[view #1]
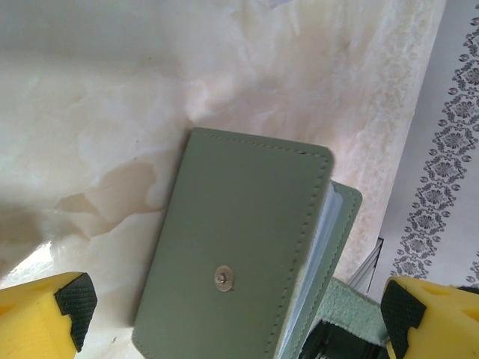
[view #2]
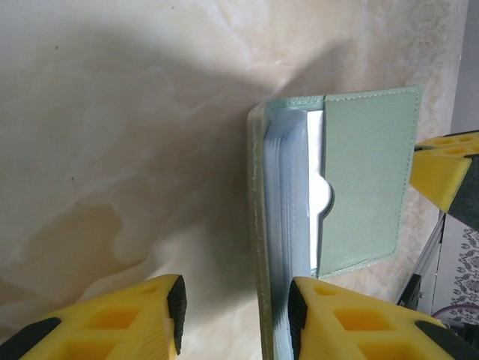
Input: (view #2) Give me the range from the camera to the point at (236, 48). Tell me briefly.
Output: It's about 11.2 centimeters away.
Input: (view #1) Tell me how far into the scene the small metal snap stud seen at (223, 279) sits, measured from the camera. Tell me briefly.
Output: That's 11.4 centimeters.
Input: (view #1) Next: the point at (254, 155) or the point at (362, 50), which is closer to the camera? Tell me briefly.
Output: The point at (254, 155) sits closer.
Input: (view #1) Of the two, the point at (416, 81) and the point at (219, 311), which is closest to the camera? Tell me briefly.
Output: It looks like the point at (219, 311) is nearer.
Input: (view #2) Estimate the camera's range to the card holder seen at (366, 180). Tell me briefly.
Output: I'd estimate 15.2 centimeters.
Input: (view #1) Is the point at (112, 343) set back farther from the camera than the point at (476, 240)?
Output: No
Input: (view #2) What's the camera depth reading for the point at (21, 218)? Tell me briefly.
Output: It's 7.1 centimeters away.
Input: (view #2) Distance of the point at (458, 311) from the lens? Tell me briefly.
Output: It's about 63.8 centimeters away.
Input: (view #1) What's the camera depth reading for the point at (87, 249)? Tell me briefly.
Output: Its depth is about 11.5 centimeters.
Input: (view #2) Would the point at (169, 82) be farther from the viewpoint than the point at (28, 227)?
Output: Yes
